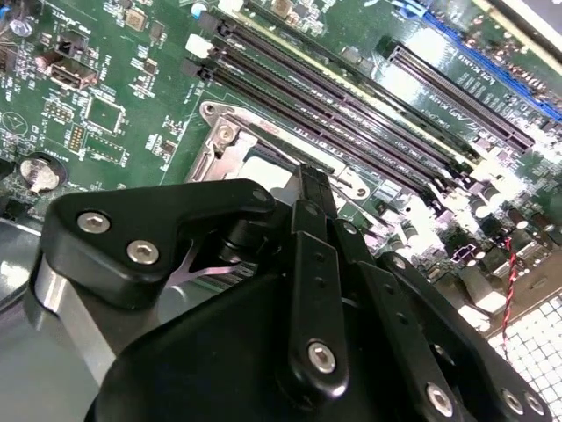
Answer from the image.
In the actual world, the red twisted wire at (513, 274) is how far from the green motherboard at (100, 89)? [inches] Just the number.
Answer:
9.2
